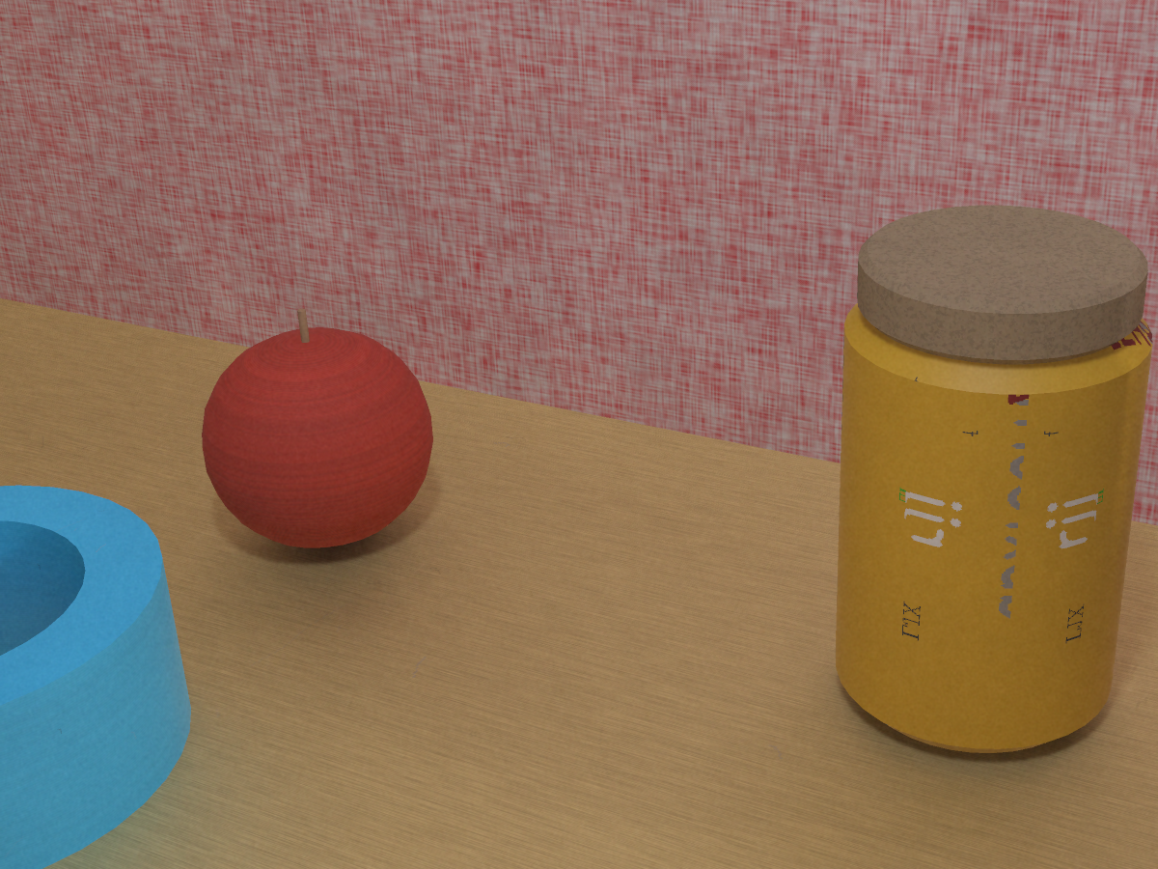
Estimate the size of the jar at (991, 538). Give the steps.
True size ≈ 13.5 cm
Endpoints: (986, 753), (1001, 205)
Size in pixels = √((1001 − 986)² + (753 − 205)²) = 548 px
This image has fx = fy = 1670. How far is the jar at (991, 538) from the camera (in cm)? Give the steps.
Depth = focal length × true size ÷ size in pixels = 1670 × 13.5 ÷ 548 = 41.1 cm
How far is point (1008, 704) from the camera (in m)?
0.405
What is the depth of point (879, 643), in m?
0.414
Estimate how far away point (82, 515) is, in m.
0.452
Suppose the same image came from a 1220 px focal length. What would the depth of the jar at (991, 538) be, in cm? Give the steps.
Depth = focal length × true size ÷ size in pixels = 1220 × 13.5 ÷ 548 = 30.1 cm
